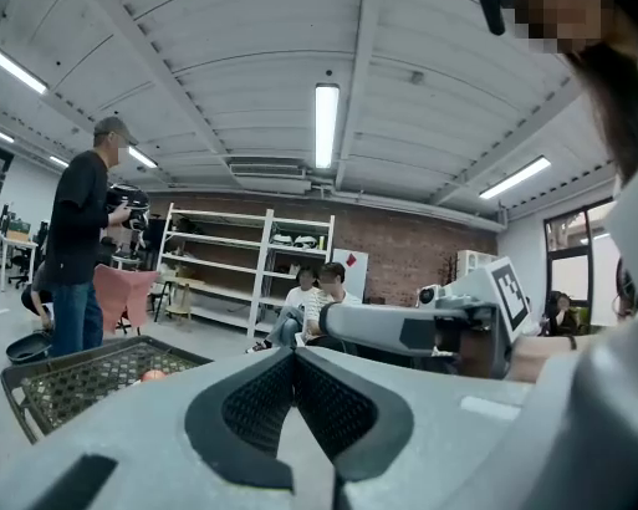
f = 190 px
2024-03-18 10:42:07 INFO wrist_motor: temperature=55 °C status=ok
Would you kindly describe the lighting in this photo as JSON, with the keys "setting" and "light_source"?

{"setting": "indoor", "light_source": "ceiling strip lights, with some windows on the right"}

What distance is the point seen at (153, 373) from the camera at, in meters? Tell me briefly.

I'd say 0.33 m.

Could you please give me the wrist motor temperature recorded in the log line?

55 °C

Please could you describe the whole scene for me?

This is a wide-angle view of an indoor workspace with a white ceiling, a brick wall and white metal shelves. A person in a cap and dark T-shirt stands on the left, while other people sit further back and someone is very close to the camera on the right. Dark gripper jaws are in the foreground, with a dark mesh-patterned basket to their left.

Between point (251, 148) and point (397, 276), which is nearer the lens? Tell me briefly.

Closer: point (251, 148)

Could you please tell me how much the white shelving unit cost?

I'm afraid the photo can't tell me what the shelving unit cost.

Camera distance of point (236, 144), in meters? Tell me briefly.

Close to 2.61 m.

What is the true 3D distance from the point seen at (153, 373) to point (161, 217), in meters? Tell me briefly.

Around 4.26 m.

